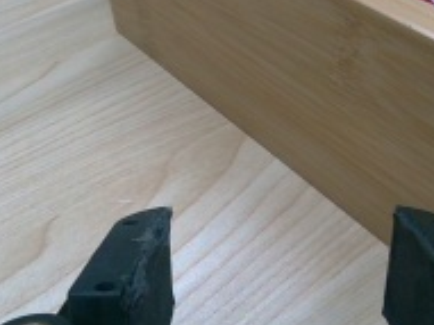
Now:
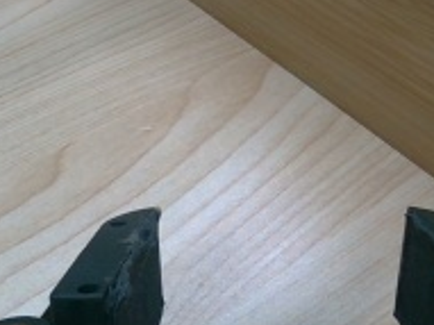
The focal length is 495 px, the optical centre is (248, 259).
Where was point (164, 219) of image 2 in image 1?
hidden
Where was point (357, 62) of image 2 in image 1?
[318, 144]
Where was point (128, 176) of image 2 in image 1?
hidden
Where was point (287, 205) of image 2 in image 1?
[254, 277]
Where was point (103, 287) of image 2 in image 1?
on the gripper
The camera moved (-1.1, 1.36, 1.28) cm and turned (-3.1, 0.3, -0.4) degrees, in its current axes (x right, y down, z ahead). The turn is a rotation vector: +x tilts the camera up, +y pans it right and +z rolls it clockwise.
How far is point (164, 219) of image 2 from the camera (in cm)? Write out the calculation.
In image 1: hidden, so can't triangulate
Depth ≈ 15.1 cm
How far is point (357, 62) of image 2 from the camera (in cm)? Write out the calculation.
In image 1: (318, 144)
Lens distortion: small
With the camera's turn undone = (318, 144) rotated by (3.1, -0.3, 0.4) degrees = (317, 116)
Parallax in y = 116 - 62 = 54 px
Pixels from centre = 116 - 259 = -143 px
Depth = (focal length · move down - pixels from centre · move ahead) / parallax = (495 · 1.36 - (-143) · 1.28) / 54 = (673.2 - (-183.04)) / 54 = 856.24 / 54 = 15.9 cm
